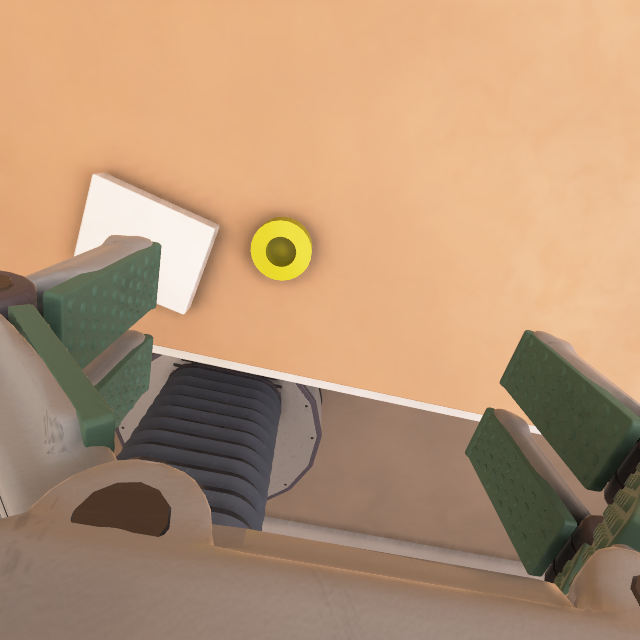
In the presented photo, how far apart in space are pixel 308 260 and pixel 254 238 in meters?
0.045

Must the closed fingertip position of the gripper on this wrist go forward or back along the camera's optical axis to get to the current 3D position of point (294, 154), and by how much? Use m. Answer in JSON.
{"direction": "forward", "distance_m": 0.173}

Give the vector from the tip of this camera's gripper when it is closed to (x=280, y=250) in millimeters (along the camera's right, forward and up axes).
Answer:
(-36, 197, 70)

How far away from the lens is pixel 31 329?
6.0 centimetres

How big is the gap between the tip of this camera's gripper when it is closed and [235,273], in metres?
0.229

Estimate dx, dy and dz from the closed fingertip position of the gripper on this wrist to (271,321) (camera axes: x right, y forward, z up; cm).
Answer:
(-4.7, 22.7, 1.1)

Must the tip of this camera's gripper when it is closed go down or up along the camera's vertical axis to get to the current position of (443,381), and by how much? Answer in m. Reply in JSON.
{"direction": "down", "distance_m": 0.046}

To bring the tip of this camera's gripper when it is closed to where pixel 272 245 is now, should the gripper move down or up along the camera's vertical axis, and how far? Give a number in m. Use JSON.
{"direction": "up", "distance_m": 0.073}

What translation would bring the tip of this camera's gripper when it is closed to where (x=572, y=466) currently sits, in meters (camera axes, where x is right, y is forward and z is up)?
(0.057, -0.033, -0.022)

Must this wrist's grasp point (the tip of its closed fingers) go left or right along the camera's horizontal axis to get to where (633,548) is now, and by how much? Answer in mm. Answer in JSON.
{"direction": "right", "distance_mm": 40}

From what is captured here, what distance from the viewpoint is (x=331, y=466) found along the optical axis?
152.3cm

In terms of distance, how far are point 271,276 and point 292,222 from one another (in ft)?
0.151

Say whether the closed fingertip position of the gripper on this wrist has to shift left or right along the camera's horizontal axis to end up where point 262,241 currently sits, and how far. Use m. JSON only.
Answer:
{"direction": "left", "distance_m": 0.048}

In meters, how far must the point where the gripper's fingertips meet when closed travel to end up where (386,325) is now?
0.236

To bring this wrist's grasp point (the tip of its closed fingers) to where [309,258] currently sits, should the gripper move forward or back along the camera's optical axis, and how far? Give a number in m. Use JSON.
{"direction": "forward", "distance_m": 0.186}

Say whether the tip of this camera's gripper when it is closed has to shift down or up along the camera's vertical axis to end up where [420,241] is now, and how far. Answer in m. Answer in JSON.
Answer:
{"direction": "up", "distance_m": 0.077}

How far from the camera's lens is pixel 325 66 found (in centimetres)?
27.8

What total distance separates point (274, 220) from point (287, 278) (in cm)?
4.6

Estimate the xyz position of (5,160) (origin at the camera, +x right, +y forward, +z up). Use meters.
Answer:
(-0.240, 0.303, 0.122)

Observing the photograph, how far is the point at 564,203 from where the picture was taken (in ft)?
1.033
